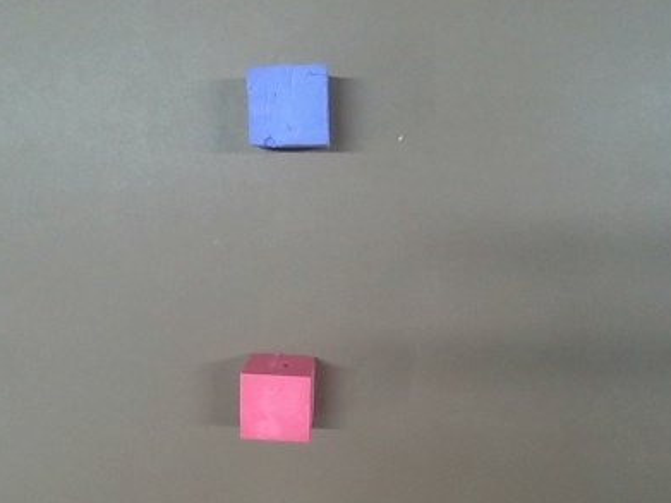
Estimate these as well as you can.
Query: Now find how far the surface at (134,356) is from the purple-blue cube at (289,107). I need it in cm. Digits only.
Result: 27.1
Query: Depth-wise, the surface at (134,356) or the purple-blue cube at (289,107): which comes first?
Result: purple-blue cube at (289,107)
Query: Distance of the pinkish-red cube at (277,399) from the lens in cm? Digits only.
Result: 55.1
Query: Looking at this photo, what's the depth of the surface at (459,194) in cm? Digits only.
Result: 58.4
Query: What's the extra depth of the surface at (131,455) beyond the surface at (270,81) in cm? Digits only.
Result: 10.5
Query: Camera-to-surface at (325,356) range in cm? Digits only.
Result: 60.4
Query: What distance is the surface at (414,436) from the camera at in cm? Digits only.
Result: 61.2
